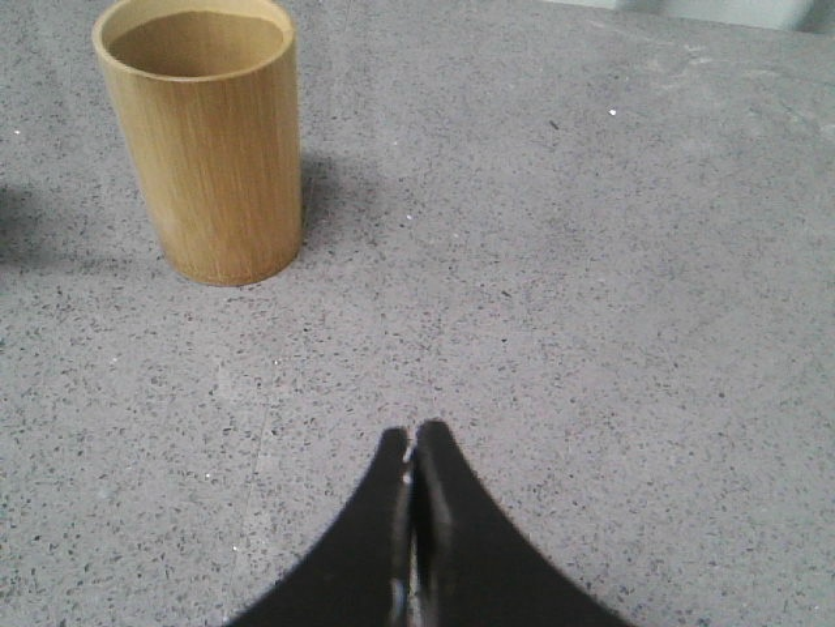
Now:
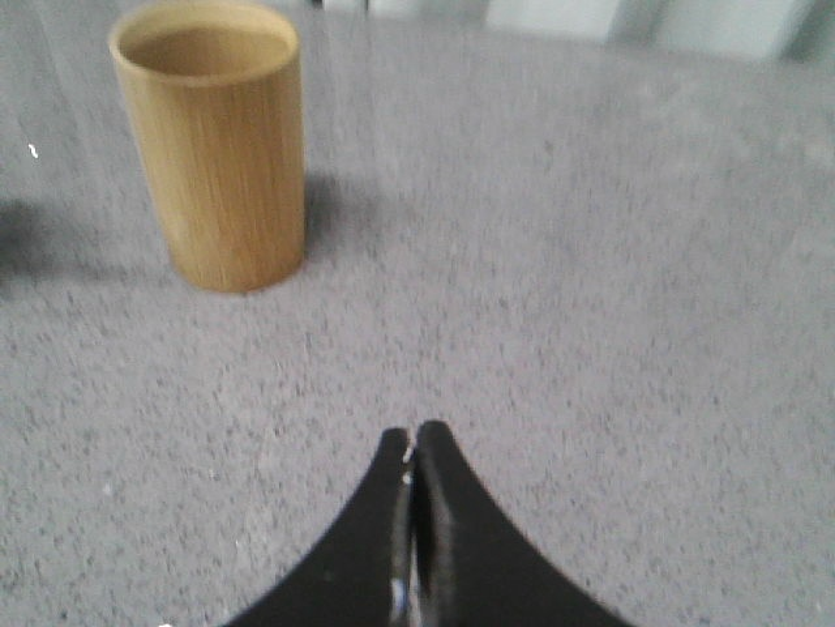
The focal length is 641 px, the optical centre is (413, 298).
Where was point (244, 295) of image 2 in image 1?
[239, 288]
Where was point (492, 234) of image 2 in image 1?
[495, 220]
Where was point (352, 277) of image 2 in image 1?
[351, 267]
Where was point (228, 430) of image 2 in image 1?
[225, 430]
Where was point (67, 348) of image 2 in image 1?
[59, 344]
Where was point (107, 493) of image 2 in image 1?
[103, 497]
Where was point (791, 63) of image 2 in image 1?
[807, 34]
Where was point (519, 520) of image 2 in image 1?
[521, 522]
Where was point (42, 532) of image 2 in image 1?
[37, 538]
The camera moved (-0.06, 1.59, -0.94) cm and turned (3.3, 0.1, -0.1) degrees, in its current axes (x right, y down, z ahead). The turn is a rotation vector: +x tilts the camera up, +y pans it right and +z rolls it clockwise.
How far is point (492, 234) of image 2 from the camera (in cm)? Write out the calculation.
Match in image 1: (495, 220)
Lens distortion: small
Corrected for the turn = (495, 220) rotated by (-3.3, -0.1, 0.1) degrees = (494, 257)
Shift in y = 257 - 234 = 23 px
Pixels from centre = 257 - 298 = -41 px
Depth = (focal length * move down - pixels from centre * move ahead) / shift = (641 * 1.59 - (-41) * (-0.94)) / 23 = (1019.19 - 38.54) / 23 = 980.65 / 23 = 42.6 cm
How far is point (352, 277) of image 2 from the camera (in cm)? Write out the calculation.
Match in image 1: (351, 267)
Lens distortion: small
Corrected for the turn = (351, 267) rotated by (-3.3, -0.1, 0.1) degrees = (350, 304)
Shift in y = 304 - 277 = 27 px
Pixels from centre = 304 - 298 = 6 px
Depth = (focal length * move down - pixels from centre * move ahead) / shift = (641 * 1.59 - 6 * (-0.94)) / 27 = (1019.19 - (-5.64)) / 27 = 1024.83 / 27 = 38.0 cm
